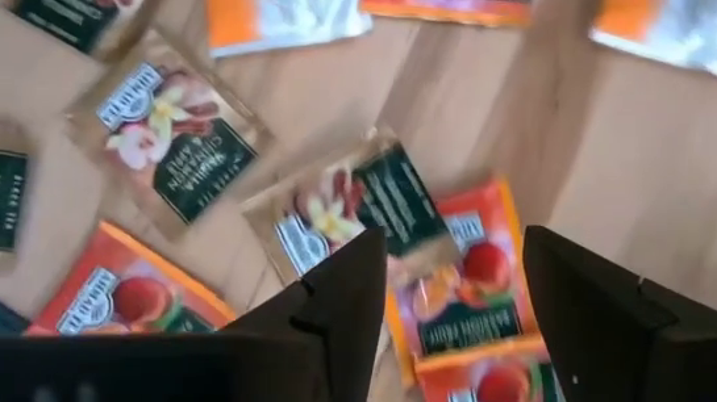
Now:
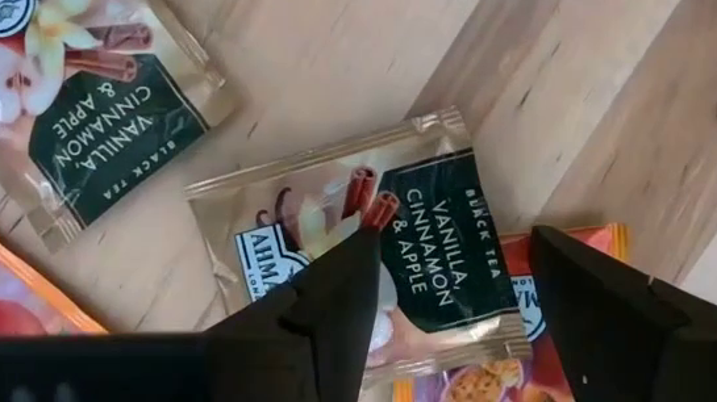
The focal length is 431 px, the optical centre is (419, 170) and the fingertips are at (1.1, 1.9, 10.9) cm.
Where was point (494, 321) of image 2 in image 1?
[436, 244]
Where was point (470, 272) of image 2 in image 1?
[417, 219]
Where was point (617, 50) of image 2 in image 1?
[488, 76]
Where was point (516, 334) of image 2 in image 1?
[451, 251]
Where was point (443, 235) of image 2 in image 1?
[395, 199]
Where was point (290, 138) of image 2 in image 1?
[300, 157]
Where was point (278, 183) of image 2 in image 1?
[292, 191]
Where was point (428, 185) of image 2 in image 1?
[380, 172]
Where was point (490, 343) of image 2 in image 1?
[436, 257]
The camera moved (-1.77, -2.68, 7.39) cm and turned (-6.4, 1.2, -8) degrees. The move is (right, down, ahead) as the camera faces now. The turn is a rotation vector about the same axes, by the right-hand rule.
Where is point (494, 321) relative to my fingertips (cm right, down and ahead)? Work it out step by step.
Match in image 1: (436, 244)
Lens distortion: small
Corrected for the turn = (436, 244) rotated by (6.4, -1.2, 8) degrees = (420, 196)
Disparity in y = 196 - 321 = -125 px
Pixels from centre = 196 - 170 = 26 px
Depth = (focal length · move down - pixels from centre · move ahead) / disparity = (431 · (-2.68) - 26 · 7.39) / (-125) = (-1155.08 - 192.14) / (-125) = -1347.22 / (-125) = 10.8 cm
Right of the camera = (x - centre x) · depth / focal length = (494 - 419) · 10.8 / 431 = 1.9 cm
Down from the camera = (y - centre y) · depth / focal length = (321 - 170) · 10.8 / 431 = 3.8 cm
Offset = (right, down, depth) - fingertips = (1.9, 3.8, 10.8) - (1.1, 1.9, 10.9) = (0.8, 1.9, -0.1) cm
If I closed now, would that point be between the fingertips? maybe
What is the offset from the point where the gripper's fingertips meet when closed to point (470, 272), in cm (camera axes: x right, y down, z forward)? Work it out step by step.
Match in image 1: (417, 219)
Lens distortion: small
Corrected for the turn = (417, 219) rotated by (6.4, -1.2, 8) degrees = (405, 169)
Disparity in y = 169 - 272 = -103 px
Pixels from centre = 169 - 170 = -1 px
Depth = (focal length · move down - pixels from centre · move ahead) / disparity = (431 · (-2.68) - (-1) · 7.39) / (-103) = (-1155.08 - (-7.39)) / (-103) = -1147.69 / (-103) = 11.1 cm
Right of the camera = (x - centre x) · depth / focal length = (470 - 419) · 11.1 / 431 = 1.3 cm
Down from the camera = (y - centre y) · depth / focal length = (272 - 170) · 11.1 / 431 = 2.6 cm
Offset = (right, down, depth) - fingertips = (1.3, 2.6, 11.1) - (1.1, 1.9, 10.9) = (0.2, 0.7, 0.2) cm
If I closed now, would that point be between the fingertips? yes
